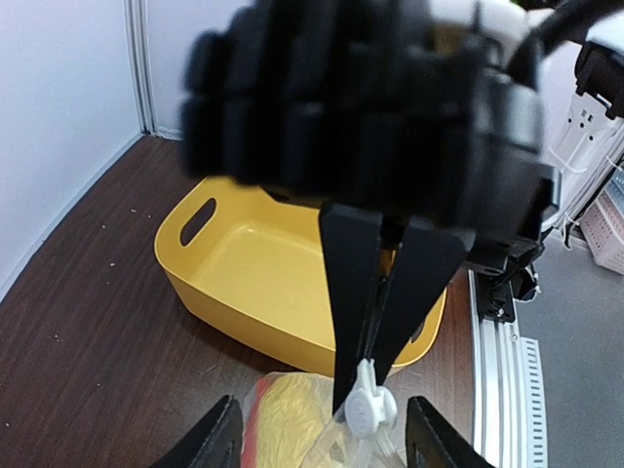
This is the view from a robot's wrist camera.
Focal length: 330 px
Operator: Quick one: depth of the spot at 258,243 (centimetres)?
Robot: approx. 48.6 cm
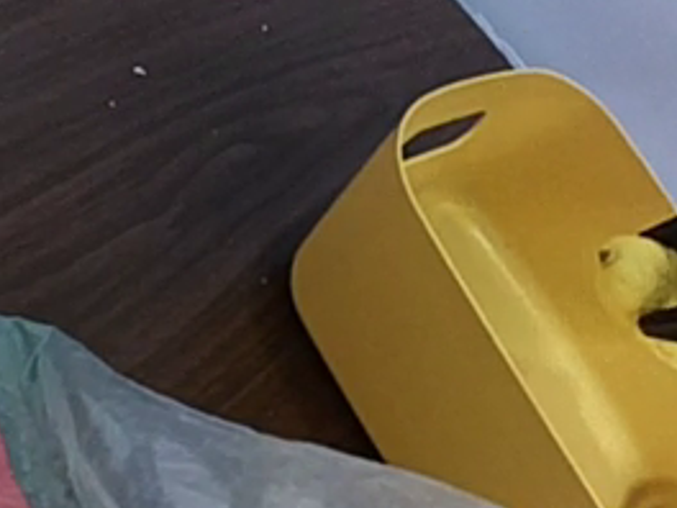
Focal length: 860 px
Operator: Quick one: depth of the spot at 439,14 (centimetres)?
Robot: approx. 66.5 cm
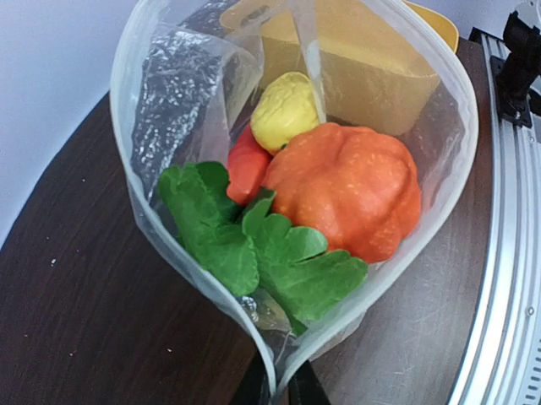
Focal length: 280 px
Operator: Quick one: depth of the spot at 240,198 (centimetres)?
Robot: approx. 14.8 cm
